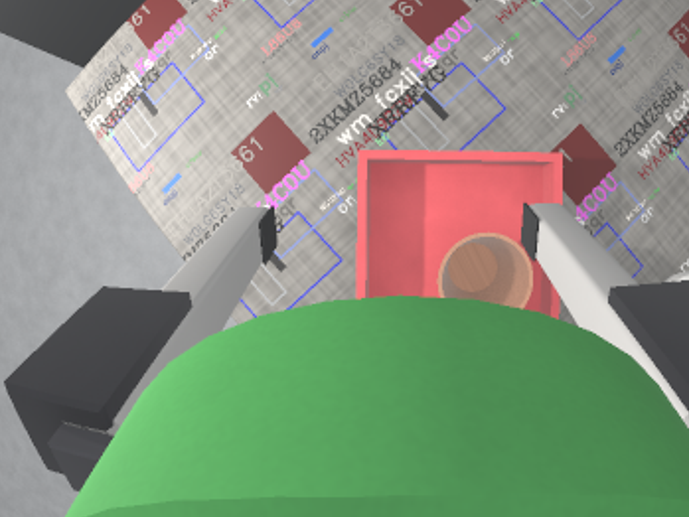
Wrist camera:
**Give me the depth of the tray at (x=445, y=214). Report lengths in mm.**
416 mm.

**Find the distance between the surface at (x=520, y=251) and the camera. Report lengths in mm.**
334 mm.

**Determine the distance from the tray at (x=445, y=214) to the surface at (x=537, y=194). Report lengths in mm.**
86 mm.

**From the camera, how far is the cup at (x=486, y=271)? Report lengths in mm.**
413 mm.

**From the camera, how far is the surface at (x=247, y=56)? Report lengths in mm.**
428 mm.

**Quick one: the surface at (x=160, y=279) or the surface at (x=565, y=77), which is farther out from the camera?**
The surface at (x=160, y=279).

